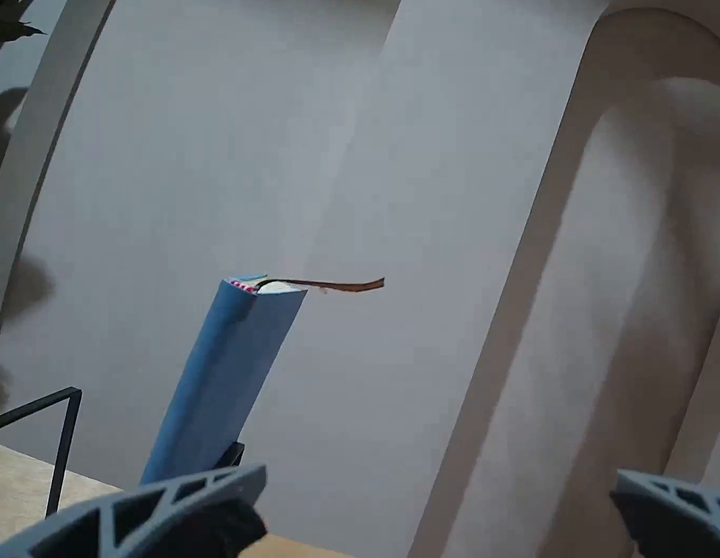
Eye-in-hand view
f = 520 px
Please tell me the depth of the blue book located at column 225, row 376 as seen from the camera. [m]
0.206 m.
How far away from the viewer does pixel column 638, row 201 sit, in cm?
151.7 cm.
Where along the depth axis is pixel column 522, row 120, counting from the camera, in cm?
131.4 cm.
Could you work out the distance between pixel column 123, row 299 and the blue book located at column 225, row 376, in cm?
140.6 cm.
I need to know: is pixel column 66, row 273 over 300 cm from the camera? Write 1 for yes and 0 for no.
0
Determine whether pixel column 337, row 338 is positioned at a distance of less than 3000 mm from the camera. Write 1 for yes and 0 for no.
1
